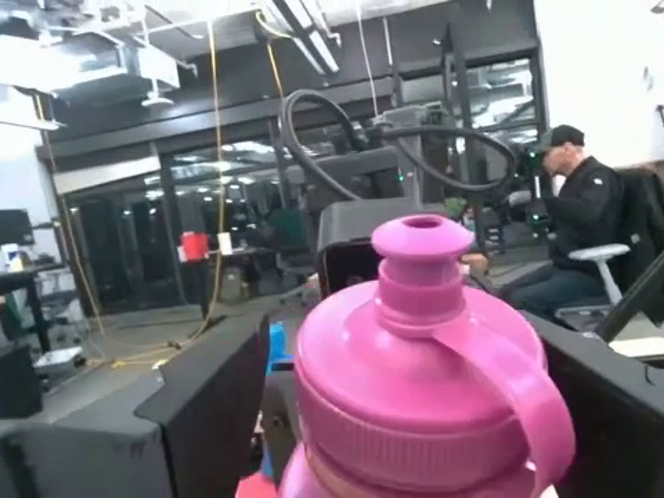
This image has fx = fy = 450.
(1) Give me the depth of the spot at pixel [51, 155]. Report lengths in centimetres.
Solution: Approximately 480.2 cm.
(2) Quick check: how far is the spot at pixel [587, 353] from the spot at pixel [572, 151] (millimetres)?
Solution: Just about 2365 mm.
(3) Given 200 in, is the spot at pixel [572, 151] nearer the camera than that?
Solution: yes
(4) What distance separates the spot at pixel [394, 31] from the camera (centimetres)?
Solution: Looks like 371.5 cm.
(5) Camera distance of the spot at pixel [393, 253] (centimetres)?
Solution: Roughly 6.7 cm.
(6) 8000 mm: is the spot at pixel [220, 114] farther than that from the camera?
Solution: no
